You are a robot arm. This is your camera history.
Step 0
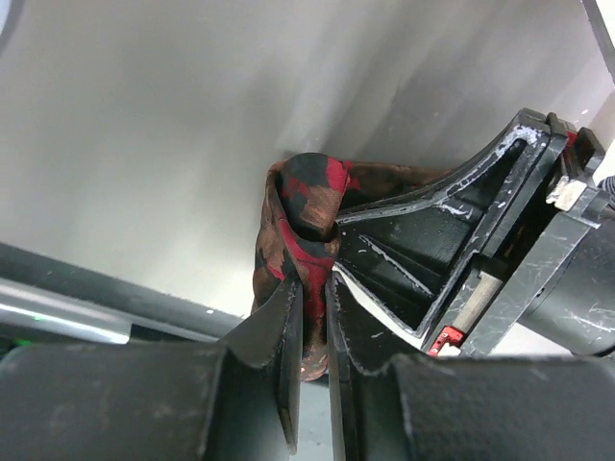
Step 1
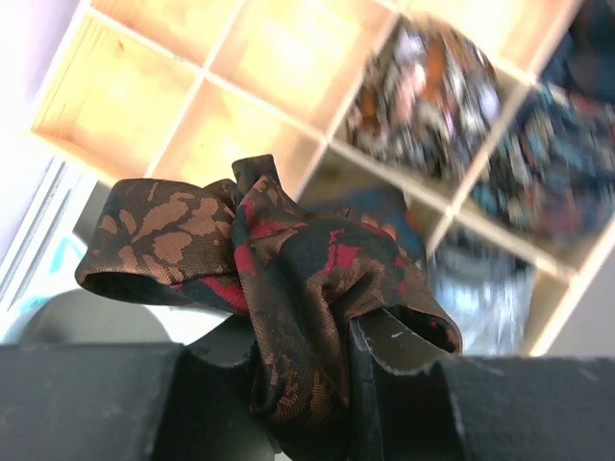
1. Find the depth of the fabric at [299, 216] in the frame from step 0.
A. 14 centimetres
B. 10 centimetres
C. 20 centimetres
A
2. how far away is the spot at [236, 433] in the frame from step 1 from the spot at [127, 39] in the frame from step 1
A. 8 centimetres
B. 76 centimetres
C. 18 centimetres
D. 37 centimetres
D
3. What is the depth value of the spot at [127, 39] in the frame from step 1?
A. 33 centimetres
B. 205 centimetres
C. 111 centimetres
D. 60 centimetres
A
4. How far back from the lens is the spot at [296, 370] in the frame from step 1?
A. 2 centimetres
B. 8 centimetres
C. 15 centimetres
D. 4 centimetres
B
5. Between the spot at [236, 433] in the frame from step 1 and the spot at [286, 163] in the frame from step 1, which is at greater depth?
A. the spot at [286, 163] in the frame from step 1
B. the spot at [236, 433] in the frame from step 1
A
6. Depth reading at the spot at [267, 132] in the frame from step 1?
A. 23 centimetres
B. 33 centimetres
B
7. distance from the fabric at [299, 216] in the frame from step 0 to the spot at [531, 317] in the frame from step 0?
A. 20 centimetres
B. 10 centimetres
B
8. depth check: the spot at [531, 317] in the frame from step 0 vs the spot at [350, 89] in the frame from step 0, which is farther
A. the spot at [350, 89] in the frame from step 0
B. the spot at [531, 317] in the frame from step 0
A
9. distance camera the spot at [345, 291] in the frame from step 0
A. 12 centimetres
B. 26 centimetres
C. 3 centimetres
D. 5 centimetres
A
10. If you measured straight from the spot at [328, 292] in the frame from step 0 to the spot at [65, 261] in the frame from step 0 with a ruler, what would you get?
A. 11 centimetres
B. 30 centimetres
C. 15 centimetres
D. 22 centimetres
C
